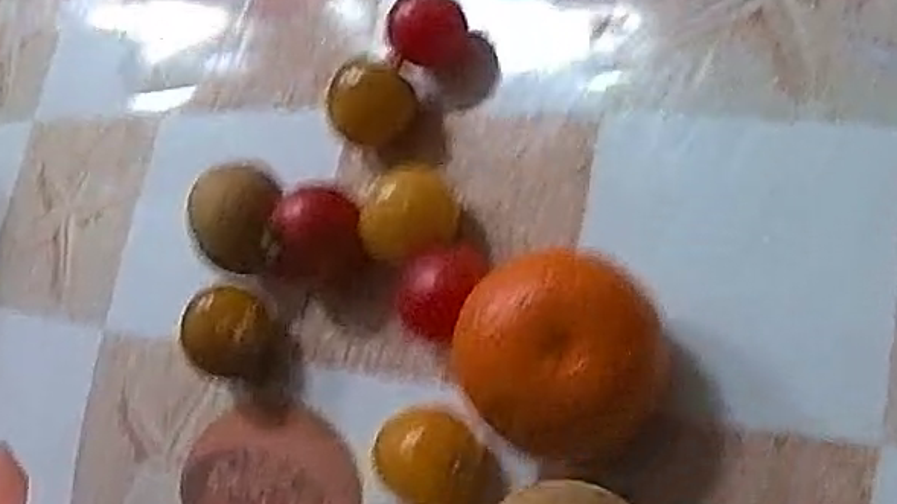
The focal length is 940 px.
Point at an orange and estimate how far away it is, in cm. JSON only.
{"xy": [559, 346], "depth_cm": 15.9}
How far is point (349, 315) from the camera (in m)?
0.211
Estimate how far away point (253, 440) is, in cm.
21.2
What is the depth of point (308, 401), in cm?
20.9
